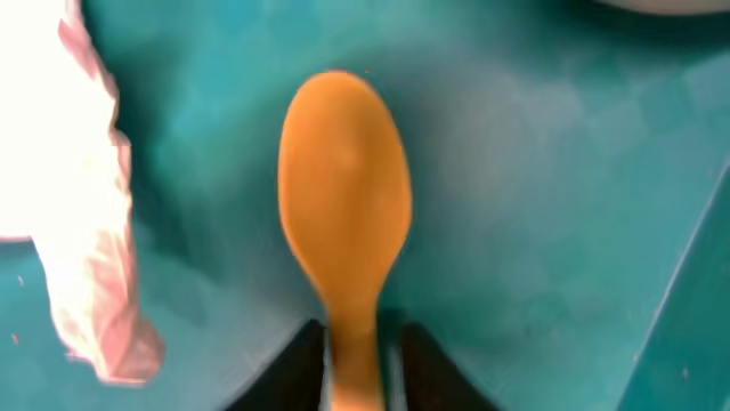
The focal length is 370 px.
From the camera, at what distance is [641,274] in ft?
0.33

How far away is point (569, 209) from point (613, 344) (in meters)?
0.04

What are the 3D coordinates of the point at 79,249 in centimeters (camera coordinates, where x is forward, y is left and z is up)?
(8.3, 6.4, -1.0)

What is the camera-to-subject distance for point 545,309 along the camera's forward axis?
10.2 centimetres

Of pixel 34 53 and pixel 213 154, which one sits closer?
pixel 34 53

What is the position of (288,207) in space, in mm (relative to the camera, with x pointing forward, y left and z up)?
(95, 19, -1)

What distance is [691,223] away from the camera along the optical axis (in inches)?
3.82

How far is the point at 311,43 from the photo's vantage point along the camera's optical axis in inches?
3.88

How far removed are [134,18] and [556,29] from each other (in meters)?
0.11

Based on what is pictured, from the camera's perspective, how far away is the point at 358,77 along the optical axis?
0.323 feet

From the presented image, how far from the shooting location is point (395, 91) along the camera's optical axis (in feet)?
0.32

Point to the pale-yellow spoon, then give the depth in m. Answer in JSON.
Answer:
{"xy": [346, 217], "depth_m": 0.092}

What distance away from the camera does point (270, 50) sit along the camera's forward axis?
100 mm

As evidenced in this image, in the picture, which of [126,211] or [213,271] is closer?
[126,211]

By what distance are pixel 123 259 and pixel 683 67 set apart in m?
0.14

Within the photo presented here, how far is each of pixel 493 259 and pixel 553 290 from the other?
19mm

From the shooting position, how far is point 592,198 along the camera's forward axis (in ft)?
0.32
